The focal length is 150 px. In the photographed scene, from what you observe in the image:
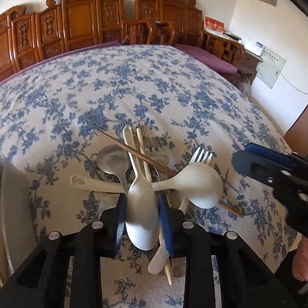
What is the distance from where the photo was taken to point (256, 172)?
94 millimetres

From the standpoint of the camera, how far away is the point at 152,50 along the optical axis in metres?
0.474

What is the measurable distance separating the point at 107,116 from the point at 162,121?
0.086 meters

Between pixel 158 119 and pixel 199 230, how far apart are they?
0.183 m

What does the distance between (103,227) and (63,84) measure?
342 millimetres

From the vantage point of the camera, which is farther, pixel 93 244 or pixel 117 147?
pixel 117 147

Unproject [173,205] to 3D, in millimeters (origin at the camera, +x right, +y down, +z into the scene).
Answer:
(21, 56, 151)

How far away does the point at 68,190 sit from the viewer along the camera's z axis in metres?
0.142

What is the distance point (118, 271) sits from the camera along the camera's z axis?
103 millimetres

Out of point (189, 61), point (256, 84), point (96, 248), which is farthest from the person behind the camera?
point (256, 84)

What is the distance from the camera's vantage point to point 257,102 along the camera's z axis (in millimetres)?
1337

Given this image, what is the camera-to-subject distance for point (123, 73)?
0.312m

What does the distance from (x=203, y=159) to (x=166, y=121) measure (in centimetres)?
9.2

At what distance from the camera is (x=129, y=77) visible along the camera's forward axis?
0.297m

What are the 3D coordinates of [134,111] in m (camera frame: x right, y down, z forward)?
(-0.031, -0.069, 0.230)

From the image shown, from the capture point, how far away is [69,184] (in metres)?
0.146

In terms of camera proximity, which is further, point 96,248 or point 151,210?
point 151,210
